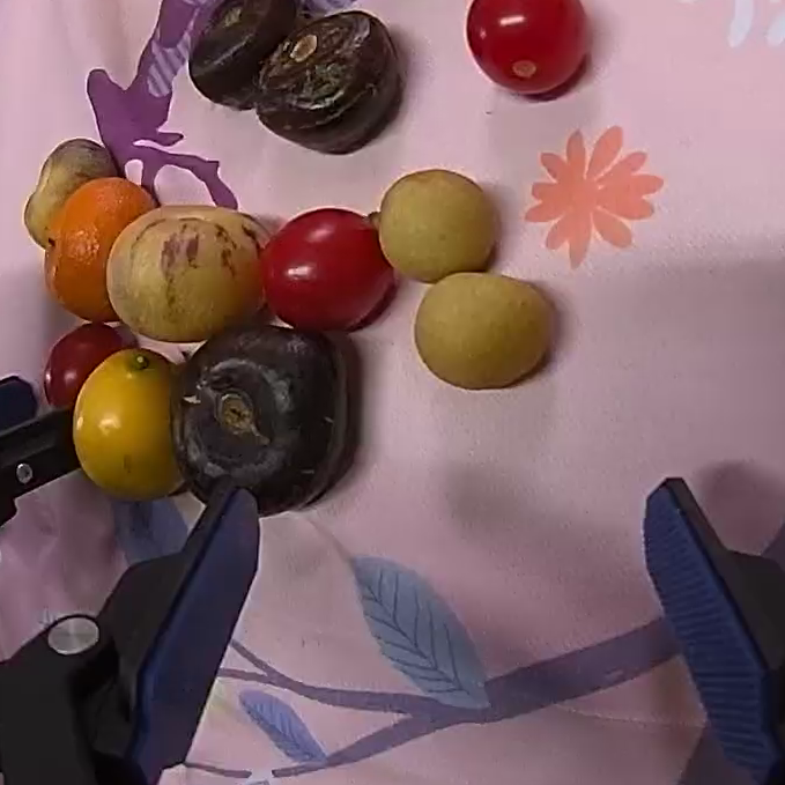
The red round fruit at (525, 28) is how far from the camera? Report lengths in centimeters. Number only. 15.7
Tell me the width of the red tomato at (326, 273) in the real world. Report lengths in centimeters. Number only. 3.0
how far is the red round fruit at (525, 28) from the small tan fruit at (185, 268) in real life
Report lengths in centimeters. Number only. 9.8
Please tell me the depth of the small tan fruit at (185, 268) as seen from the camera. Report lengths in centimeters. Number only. 15.9
